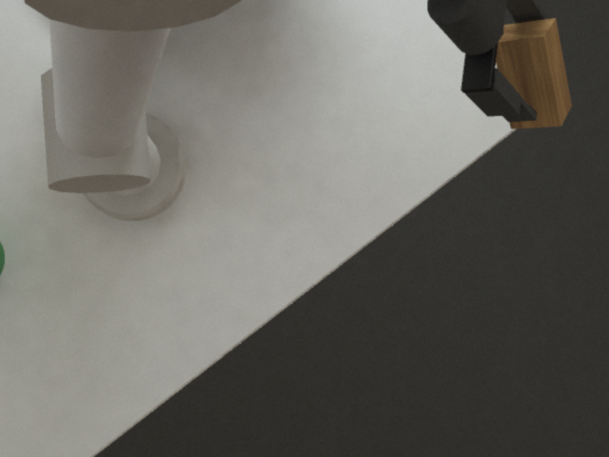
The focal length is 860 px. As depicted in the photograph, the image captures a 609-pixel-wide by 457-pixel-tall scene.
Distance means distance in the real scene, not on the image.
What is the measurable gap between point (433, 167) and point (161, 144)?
30.0 centimetres

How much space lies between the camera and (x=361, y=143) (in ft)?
3.142

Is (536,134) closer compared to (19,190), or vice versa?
(19,190)

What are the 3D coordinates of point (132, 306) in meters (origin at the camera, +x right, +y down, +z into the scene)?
(-0.188, 0.085, 0.932)

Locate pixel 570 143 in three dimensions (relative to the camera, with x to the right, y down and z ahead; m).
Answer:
(0.530, -0.170, 1.727)

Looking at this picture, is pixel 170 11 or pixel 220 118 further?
pixel 220 118

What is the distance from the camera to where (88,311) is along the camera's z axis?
930 mm

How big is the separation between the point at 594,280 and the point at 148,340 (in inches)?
41.96

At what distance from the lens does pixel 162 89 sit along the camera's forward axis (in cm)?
95.9

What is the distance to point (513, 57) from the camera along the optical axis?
0.690 metres

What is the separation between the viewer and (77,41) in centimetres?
44.9

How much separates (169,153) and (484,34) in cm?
42.5

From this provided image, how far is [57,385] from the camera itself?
3.022 feet

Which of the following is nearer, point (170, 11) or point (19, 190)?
point (170, 11)

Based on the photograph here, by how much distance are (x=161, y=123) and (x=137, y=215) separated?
4.05 inches

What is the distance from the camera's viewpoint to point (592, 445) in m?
1.665

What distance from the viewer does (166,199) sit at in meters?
0.912
